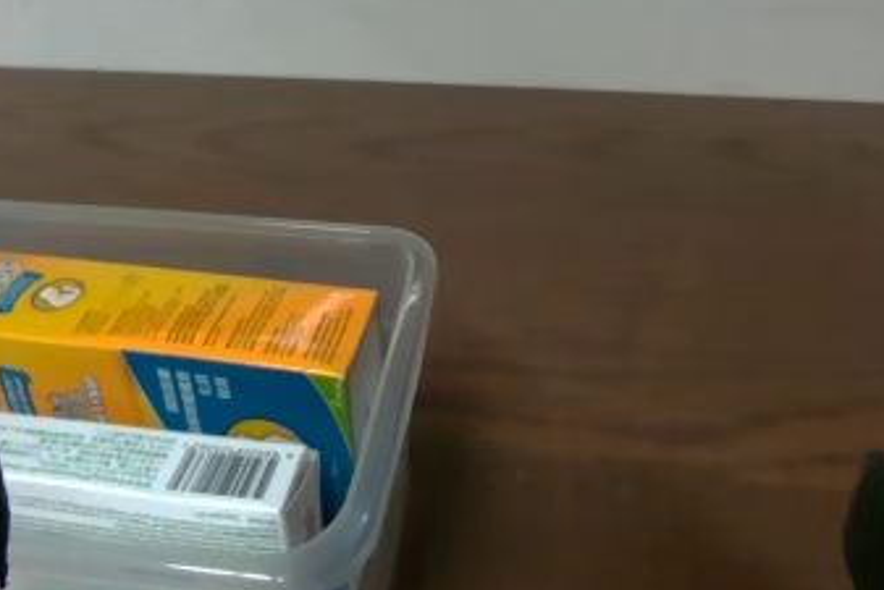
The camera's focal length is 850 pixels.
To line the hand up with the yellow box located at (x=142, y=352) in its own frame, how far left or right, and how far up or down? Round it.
8 cm left / 7 cm down
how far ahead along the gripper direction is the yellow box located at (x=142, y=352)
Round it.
13 cm
